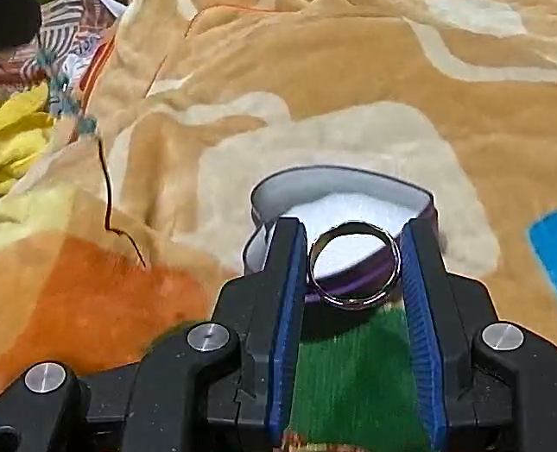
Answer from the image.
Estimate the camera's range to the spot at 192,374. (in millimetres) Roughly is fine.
78
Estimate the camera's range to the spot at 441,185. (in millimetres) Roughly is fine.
304
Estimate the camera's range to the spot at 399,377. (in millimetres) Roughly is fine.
221
